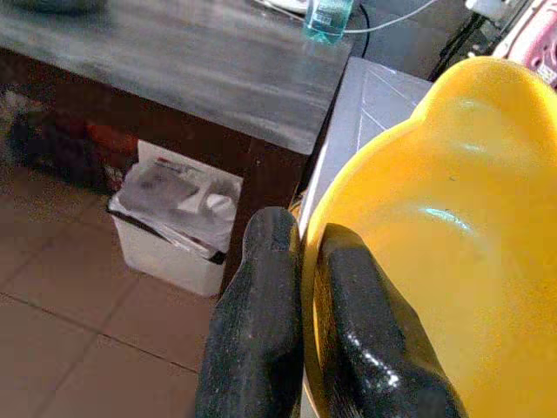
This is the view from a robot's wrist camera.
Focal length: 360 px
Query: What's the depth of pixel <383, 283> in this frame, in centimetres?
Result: Approx. 6.8 centimetres
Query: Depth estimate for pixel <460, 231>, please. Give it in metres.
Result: Approx. 0.142 metres
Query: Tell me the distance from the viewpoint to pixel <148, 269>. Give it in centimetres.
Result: Approx. 96.4 centimetres
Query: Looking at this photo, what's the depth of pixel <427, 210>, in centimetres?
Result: Approx. 14.2 centimetres
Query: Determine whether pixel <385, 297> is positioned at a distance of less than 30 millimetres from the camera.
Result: No
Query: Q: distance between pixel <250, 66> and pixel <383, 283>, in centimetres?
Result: Approx. 40.3 centimetres
